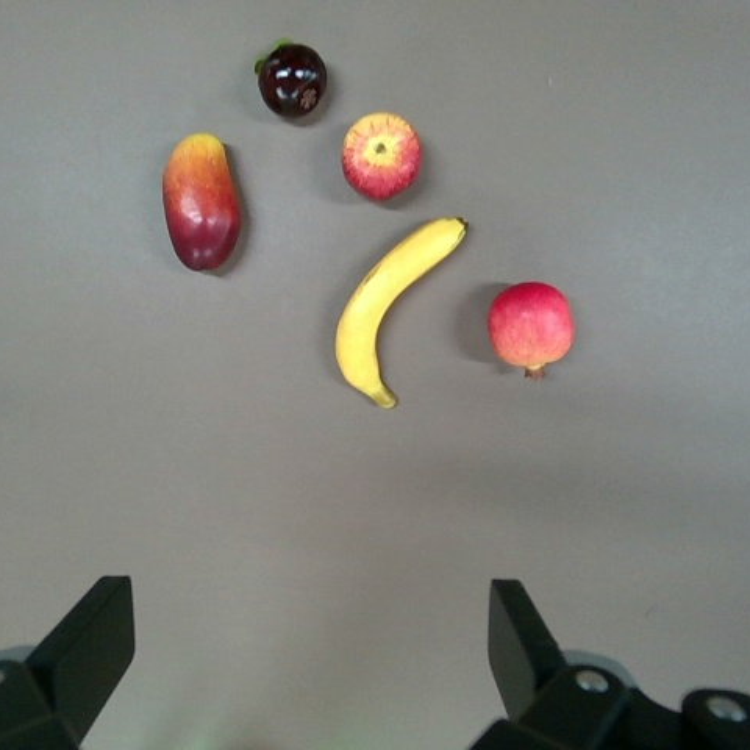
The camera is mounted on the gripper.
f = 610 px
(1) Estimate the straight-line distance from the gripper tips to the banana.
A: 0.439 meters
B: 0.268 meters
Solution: A
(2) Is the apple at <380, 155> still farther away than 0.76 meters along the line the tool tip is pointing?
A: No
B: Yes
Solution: A
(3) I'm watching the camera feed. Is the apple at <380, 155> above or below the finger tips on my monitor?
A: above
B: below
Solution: A
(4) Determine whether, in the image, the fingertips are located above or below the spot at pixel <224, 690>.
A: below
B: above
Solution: B
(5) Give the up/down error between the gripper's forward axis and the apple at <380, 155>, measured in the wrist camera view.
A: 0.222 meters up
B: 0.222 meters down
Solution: A
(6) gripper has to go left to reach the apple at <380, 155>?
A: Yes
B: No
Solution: B
